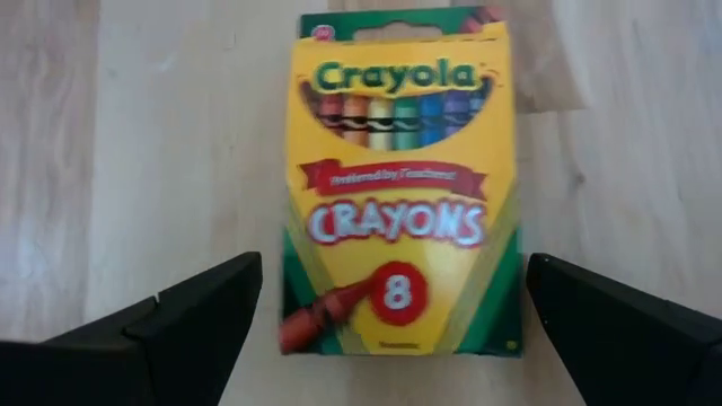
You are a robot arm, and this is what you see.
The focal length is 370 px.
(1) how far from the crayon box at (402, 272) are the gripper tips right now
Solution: 0.7 centimetres from the fingertips.
